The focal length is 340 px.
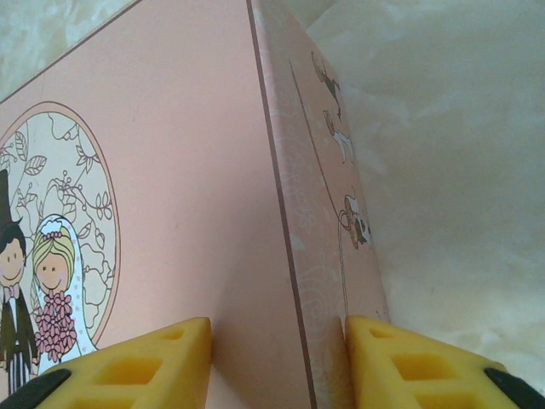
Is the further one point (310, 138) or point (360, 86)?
point (360, 86)

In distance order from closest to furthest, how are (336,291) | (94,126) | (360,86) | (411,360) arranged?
(411,360), (336,291), (94,126), (360,86)

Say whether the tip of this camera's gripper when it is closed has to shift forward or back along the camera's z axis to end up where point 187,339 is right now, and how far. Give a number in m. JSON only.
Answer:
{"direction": "back", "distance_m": 0.017}

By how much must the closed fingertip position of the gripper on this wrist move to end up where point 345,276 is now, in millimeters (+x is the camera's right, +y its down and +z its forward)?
(22, -14, 9)

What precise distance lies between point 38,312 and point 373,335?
128 millimetres

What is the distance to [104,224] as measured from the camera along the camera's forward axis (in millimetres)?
116

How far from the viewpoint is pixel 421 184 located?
0.148 m

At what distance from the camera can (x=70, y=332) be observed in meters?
0.122

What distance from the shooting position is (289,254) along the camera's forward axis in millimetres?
80

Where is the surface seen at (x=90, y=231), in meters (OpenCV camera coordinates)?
(-0.065, 0.008, 0.119)

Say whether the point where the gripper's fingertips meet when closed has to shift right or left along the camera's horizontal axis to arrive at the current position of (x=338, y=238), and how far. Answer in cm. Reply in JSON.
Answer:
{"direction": "right", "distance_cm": 2.0}

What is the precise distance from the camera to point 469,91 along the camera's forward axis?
0.140 metres

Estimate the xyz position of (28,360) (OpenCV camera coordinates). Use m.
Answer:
(-0.098, 0.061, 0.133)

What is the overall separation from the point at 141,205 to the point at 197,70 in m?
0.045

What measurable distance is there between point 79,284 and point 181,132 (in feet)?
0.225

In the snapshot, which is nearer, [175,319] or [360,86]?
[175,319]

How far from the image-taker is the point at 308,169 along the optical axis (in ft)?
0.317

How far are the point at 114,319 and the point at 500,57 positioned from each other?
17.8cm

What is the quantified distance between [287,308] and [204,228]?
3.2cm

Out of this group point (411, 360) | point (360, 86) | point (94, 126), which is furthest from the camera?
point (360, 86)

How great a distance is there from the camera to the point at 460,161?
0.141 meters

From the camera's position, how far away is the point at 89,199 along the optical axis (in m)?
0.120

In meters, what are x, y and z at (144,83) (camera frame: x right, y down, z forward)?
(-0.043, -0.041, 0.110)

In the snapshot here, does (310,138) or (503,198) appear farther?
(503,198)

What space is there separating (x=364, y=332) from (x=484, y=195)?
0.304 feet

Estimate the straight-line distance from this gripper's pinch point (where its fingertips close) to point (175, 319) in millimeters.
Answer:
29

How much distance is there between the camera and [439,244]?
0.143m
